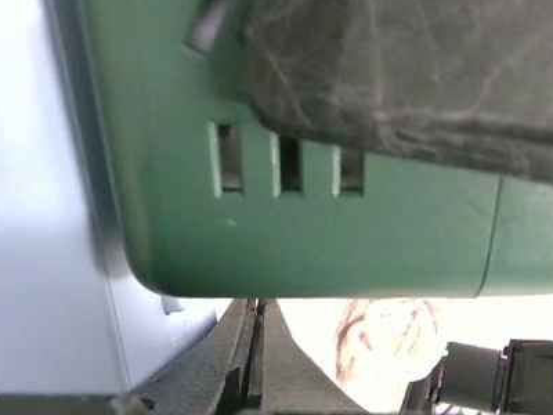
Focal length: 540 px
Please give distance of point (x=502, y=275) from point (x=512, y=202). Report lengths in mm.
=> 12
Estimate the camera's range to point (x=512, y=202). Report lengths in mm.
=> 74
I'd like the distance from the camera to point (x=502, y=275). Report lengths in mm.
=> 78
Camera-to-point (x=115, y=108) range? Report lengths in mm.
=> 75
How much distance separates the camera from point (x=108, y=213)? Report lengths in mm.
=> 96
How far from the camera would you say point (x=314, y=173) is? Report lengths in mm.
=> 74
